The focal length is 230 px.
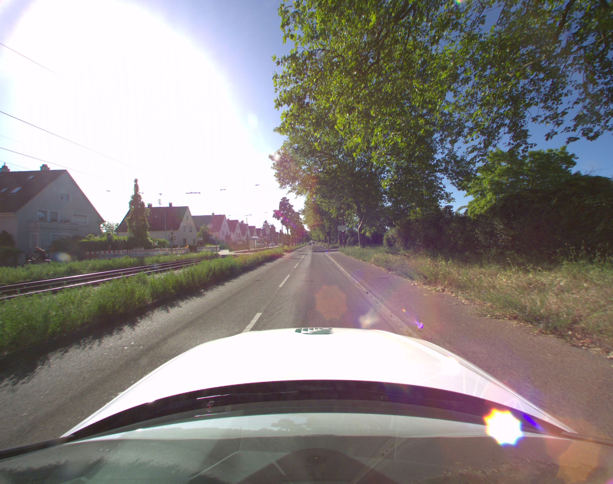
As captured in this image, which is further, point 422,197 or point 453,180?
point 453,180

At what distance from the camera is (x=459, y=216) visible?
18.3m

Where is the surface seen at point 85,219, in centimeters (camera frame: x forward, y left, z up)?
(3096, 3042, 286)

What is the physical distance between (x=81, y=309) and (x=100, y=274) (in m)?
11.8

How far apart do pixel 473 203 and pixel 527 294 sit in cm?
4101

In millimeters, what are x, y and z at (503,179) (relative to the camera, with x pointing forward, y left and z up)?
(34826, -29214, 9194)

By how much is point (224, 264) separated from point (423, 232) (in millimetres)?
18643

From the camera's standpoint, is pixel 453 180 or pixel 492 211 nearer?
pixel 492 211

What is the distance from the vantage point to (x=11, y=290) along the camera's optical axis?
8981 mm

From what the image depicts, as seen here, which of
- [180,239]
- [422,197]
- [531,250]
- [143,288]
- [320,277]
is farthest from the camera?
[180,239]

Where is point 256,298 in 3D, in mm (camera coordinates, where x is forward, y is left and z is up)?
(6385, 1521, -1594)

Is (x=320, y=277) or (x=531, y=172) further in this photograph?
(x=531, y=172)

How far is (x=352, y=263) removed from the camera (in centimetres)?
1466

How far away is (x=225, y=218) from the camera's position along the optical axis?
262 ft

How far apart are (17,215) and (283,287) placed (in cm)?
3377

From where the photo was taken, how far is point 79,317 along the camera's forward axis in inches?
158

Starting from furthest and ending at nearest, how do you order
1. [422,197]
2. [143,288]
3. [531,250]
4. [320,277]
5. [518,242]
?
[422,197] → [518,242] → [531,250] → [320,277] → [143,288]

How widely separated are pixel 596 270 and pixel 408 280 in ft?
13.8

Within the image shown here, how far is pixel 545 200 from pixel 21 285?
23.4 metres

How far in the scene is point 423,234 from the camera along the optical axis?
20853 mm

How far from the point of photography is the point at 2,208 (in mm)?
23901

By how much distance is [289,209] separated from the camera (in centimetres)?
4855

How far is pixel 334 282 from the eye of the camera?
27.8 ft
